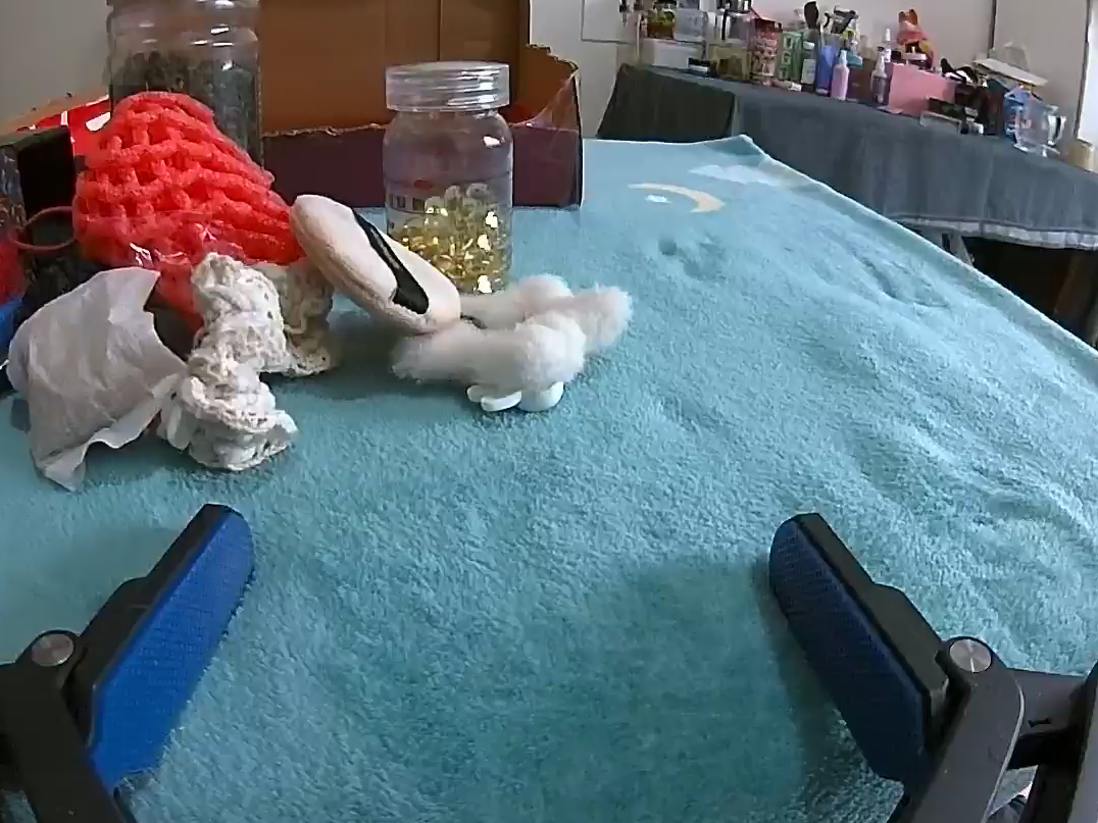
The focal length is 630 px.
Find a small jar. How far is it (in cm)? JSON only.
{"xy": [448, 141], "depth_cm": 18.8}
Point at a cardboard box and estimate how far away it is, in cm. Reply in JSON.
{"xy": [329, 35], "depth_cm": 49.2}
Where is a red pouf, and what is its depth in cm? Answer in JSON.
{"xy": [164, 192], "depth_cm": 14.7}
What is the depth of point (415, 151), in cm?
19.0
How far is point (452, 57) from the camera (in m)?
0.512
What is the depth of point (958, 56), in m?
1.411
